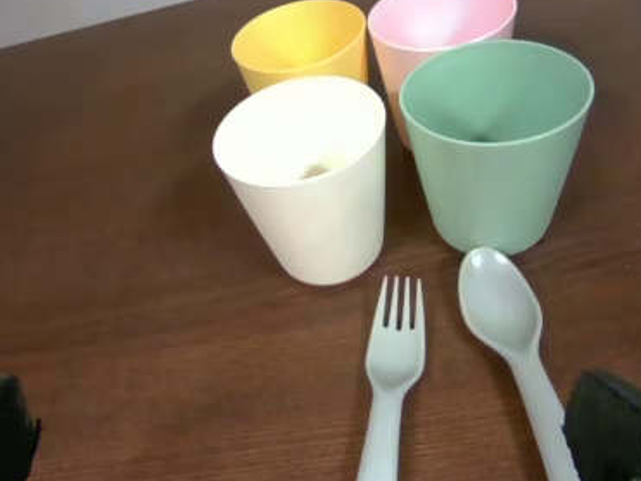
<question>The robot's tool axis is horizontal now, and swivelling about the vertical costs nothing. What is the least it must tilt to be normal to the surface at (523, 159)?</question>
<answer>about 8°</answer>
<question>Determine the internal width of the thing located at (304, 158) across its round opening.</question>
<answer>about 0.07 m</answer>
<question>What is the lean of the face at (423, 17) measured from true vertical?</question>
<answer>about 9°</answer>
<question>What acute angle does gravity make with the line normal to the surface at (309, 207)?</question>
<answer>about 81°</answer>
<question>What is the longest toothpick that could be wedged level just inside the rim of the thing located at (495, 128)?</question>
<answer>about 0.07 m</answer>
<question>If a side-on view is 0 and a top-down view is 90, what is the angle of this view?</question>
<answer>about 47°</answer>
